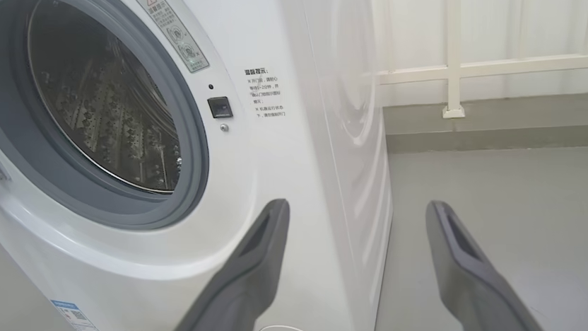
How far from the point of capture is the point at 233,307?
0.07 metres

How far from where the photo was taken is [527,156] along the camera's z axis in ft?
3.17

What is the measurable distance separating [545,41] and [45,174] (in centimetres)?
130.7

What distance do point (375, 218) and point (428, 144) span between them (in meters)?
0.60

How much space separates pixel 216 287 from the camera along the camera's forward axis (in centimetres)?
7.7

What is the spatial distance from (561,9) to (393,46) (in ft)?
1.73

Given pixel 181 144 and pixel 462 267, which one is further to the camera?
pixel 181 144

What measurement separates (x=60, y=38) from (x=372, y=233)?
0.56 meters

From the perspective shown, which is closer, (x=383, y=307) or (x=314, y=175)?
(x=314, y=175)

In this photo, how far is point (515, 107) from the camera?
1.12m

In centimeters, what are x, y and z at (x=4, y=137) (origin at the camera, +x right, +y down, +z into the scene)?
(-39.0, -3.7, 51.9)

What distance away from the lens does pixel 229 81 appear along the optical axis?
1.176ft

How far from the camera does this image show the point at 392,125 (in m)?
1.22

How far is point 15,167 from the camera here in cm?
54.7

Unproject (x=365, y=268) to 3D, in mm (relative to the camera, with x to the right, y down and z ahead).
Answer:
(114, 164, 539)

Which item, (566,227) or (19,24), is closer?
(19,24)

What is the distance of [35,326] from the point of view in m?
0.84

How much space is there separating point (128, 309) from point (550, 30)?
1324 mm

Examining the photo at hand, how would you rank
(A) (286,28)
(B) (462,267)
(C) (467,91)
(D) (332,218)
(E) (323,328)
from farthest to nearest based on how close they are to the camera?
(C) (467,91) → (E) (323,328) → (D) (332,218) → (A) (286,28) → (B) (462,267)

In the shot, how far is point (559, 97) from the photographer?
110.3 centimetres

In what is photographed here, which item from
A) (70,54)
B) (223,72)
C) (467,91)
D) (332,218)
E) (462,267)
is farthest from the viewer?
(467,91)

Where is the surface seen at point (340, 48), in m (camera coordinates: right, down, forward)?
(0.057, -0.143, 0.423)

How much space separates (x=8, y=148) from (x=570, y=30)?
138.2cm
